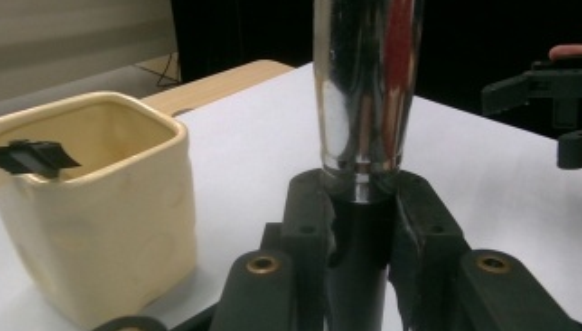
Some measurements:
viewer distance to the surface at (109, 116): 0.252 m
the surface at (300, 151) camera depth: 0.420 m
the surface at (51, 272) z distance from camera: 0.205 m
